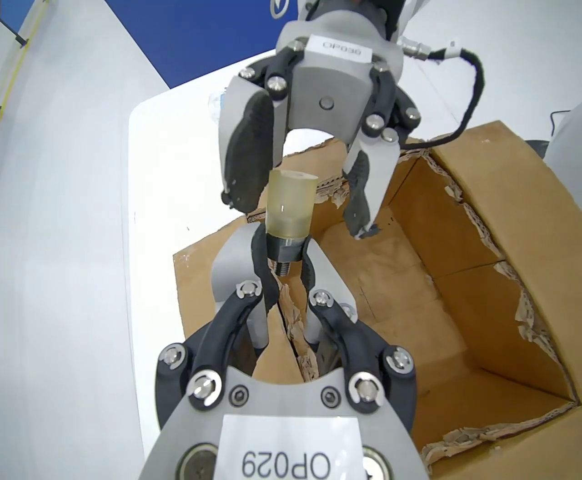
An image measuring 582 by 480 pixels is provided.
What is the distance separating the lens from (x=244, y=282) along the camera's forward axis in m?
0.095

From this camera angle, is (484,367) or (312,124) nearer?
(312,124)

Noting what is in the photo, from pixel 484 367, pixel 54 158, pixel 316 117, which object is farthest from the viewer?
pixel 54 158

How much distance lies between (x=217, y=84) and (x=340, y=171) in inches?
20.02

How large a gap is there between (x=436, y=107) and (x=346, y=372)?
590 mm

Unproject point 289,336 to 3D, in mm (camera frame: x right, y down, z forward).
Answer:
(7, 94, 223)

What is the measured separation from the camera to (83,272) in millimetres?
1273

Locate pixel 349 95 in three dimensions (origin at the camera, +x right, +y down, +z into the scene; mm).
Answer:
(35, -79, 112)

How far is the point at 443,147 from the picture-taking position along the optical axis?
23.9cm

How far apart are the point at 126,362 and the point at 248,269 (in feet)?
4.638

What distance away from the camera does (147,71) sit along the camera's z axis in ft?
5.346

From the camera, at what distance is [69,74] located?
1882mm

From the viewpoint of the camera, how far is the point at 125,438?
3.275 feet

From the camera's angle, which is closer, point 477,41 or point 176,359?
point 176,359

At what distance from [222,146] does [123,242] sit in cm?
150.9

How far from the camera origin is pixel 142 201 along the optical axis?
497mm

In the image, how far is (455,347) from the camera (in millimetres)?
309

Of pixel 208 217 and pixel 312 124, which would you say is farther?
pixel 208 217

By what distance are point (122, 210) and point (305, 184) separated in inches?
62.95

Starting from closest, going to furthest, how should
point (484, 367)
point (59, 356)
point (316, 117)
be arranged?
1. point (316, 117)
2. point (484, 367)
3. point (59, 356)

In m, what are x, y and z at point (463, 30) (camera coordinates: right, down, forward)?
(0.529, -0.629, 0.557)

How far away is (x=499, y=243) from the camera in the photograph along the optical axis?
0.666 ft

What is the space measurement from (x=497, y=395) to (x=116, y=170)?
1.944 meters
